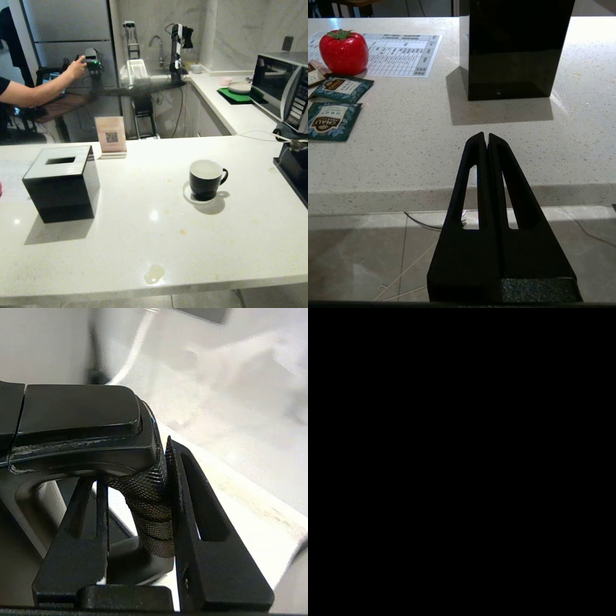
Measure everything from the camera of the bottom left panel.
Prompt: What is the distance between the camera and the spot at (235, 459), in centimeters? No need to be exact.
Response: About 53 cm from the camera.

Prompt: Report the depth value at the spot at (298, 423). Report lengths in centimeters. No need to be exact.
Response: The camera is 43 cm from the spot at (298, 423).

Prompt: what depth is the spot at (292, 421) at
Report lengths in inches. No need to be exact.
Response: Estimated at 17 in.

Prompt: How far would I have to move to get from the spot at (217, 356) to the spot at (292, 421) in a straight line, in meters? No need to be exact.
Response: Just about 0.15 m.

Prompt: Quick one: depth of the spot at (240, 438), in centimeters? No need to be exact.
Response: Around 50 cm.

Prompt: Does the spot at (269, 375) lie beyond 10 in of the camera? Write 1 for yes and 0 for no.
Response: 1

